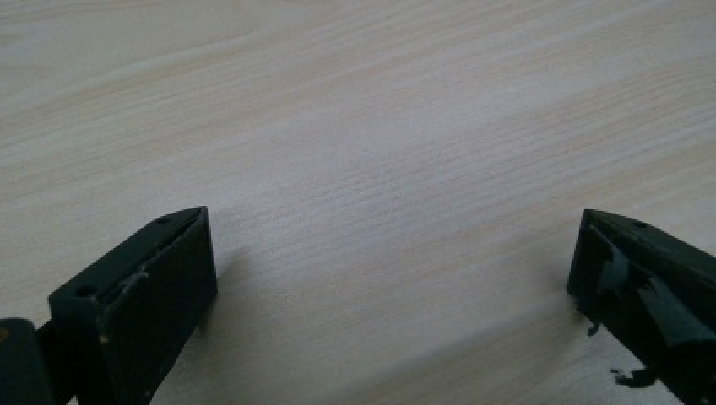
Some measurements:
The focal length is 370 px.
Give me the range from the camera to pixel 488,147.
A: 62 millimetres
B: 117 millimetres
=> B
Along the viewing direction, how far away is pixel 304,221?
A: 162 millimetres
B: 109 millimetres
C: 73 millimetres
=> B
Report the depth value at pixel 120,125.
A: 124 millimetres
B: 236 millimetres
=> A
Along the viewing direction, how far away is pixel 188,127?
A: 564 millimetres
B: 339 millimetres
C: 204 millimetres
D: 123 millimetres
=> D
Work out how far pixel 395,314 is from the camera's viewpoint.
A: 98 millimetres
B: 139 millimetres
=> A
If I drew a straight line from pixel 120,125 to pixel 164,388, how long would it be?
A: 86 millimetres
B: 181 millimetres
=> A
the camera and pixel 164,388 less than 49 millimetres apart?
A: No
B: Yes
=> A
